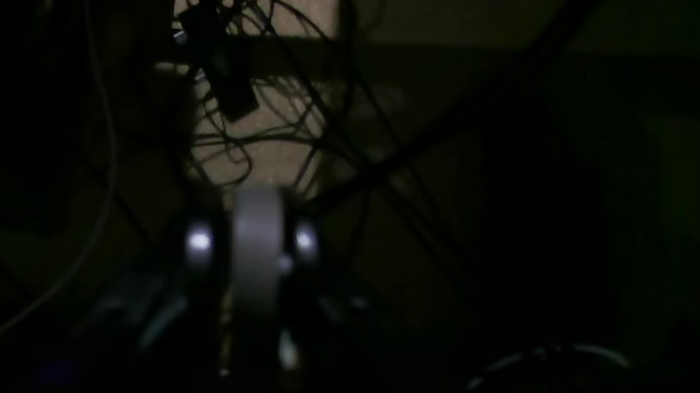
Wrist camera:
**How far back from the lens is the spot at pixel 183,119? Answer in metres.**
0.729 metres

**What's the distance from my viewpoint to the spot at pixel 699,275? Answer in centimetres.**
64.0 centimetres

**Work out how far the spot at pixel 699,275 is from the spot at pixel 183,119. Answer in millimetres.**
584 millimetres

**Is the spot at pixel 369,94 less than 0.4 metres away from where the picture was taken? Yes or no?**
no

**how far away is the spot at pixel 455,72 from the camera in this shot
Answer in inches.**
29.0 inches

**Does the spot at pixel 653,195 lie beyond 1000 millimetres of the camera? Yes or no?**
no

